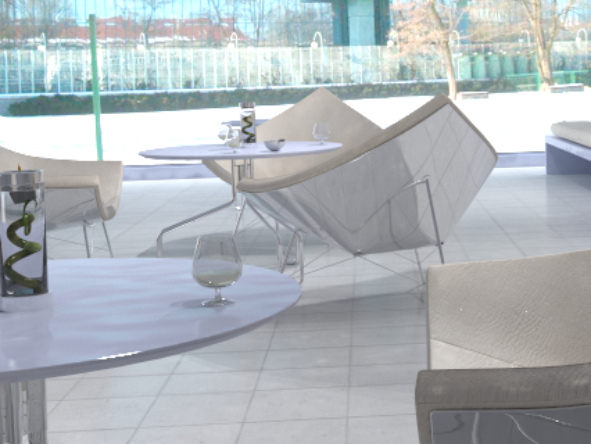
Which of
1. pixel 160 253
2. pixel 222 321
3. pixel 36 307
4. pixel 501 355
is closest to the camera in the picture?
pixel 222 321

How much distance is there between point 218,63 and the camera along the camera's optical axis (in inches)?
457

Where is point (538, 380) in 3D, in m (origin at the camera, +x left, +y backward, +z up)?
(-0.29, -1.49, -0.19)

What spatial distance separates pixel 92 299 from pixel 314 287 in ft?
10.1

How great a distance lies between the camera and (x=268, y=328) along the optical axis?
4.15m

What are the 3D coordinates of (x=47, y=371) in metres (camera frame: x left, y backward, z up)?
(0.26, -1.40, -0.16)

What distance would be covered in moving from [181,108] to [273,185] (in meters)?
7.65

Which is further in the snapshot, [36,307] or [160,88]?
[160,88]

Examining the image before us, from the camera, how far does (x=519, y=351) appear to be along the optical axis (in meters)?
2.18

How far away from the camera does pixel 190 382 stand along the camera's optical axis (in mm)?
3495

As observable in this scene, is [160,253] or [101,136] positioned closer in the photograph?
[160,253]

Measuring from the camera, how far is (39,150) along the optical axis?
1180 centimetres

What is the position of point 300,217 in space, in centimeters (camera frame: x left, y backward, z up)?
(-2, -422, 2)

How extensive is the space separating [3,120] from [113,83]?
1051 mm

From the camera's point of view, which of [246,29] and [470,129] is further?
[246,29]

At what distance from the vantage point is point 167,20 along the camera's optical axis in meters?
11.6

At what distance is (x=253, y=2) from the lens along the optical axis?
11522mm

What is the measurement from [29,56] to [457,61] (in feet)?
13.0

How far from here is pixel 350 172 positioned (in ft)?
13.2

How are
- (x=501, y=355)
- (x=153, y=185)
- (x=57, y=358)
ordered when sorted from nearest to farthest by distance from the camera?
(x=57, y=358), (x=501, y=355), (x=153, y=185)

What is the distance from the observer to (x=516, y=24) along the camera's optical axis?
11413 millimetres

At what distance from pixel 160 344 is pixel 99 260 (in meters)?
0.72

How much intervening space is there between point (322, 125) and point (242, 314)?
11.5 feet
